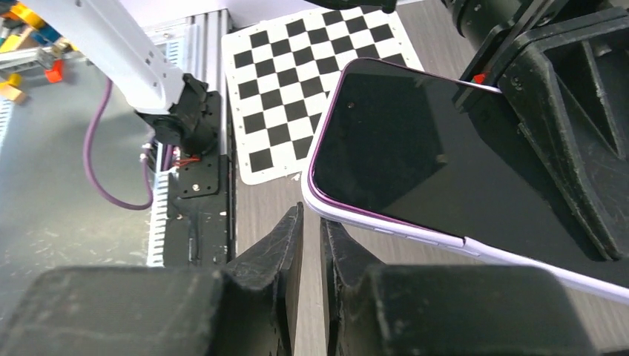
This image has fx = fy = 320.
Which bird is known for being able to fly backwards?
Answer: the hummingbird
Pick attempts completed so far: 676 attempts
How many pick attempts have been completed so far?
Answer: 676 attempts
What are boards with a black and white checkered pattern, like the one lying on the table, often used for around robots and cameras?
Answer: They are often used to calibrate cameras.
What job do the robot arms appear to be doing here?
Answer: handling a phone
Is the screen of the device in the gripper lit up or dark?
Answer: The screen is dark.
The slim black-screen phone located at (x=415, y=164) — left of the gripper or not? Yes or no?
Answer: no
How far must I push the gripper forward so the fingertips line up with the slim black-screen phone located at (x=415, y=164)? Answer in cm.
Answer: The approach-axis offset between the TCP and the slim black-screen phone located at (x=415, y=164) is 0.5 cm.
